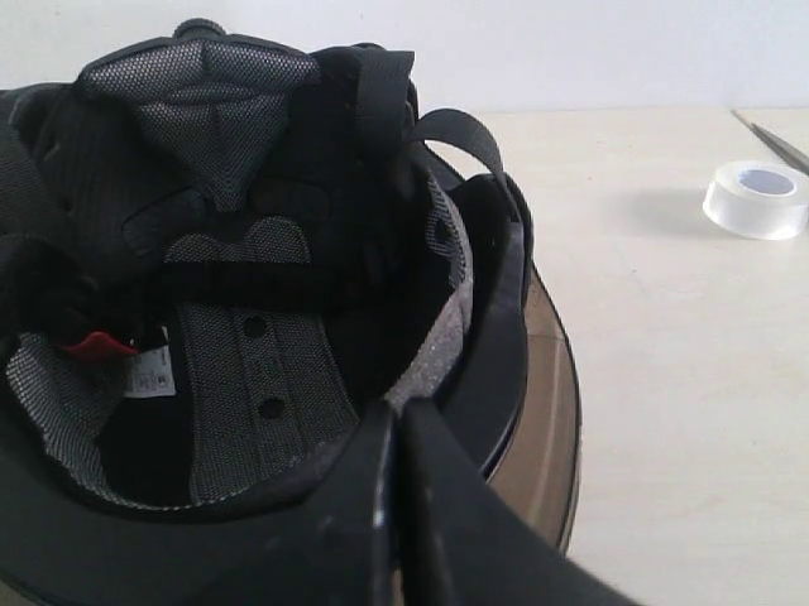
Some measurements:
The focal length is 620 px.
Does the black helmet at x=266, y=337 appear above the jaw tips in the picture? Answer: yes
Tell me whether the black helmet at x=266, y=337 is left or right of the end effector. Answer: left
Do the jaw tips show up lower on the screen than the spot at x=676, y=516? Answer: no
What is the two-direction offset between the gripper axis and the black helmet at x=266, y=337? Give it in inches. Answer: left: 2.8 inches and down: 3.1 inches
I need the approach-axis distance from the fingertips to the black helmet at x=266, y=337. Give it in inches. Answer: about 8.2 inches
